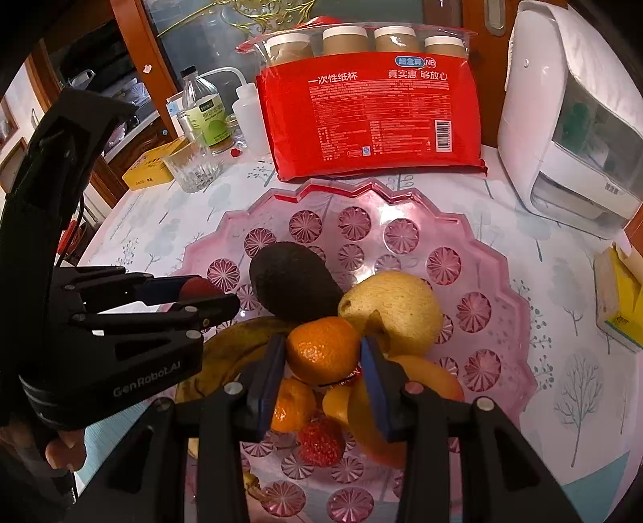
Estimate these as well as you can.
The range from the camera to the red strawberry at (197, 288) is 6.0 in.
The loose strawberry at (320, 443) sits 4.9 in from the camera.
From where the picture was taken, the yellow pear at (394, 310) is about 5.5 in away.
